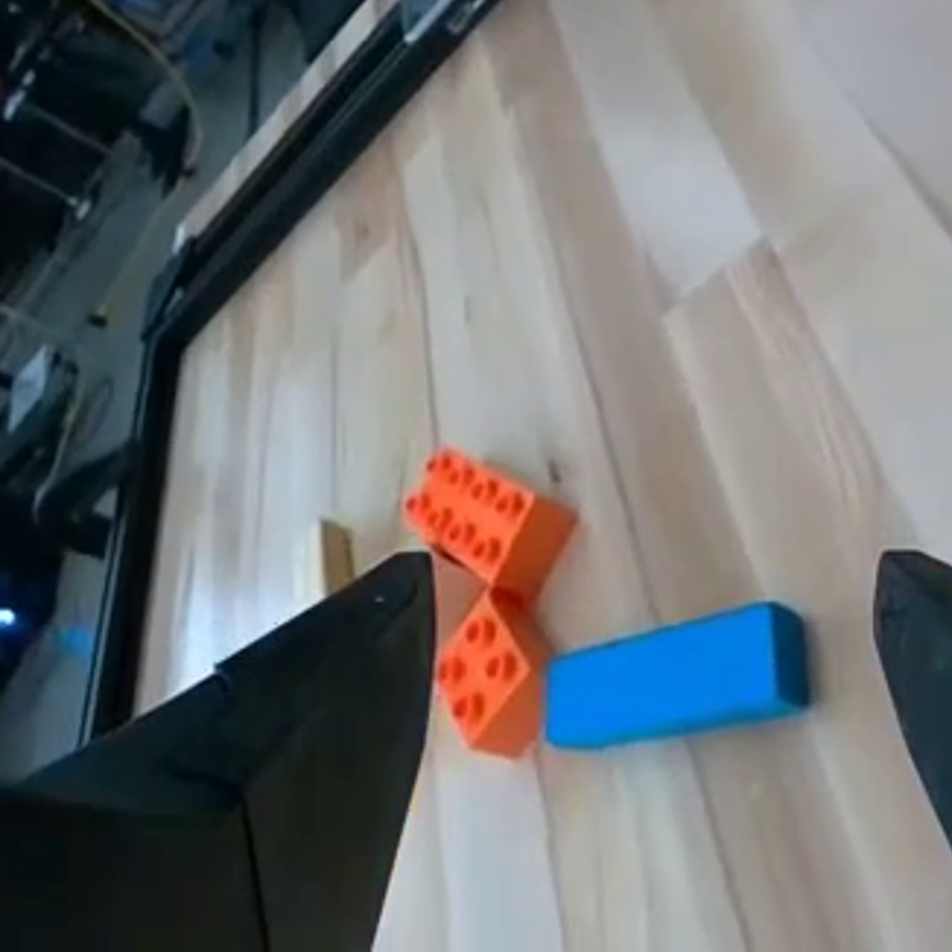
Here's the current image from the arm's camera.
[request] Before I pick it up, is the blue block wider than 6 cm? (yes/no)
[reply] No.
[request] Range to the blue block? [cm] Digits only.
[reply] 23.4
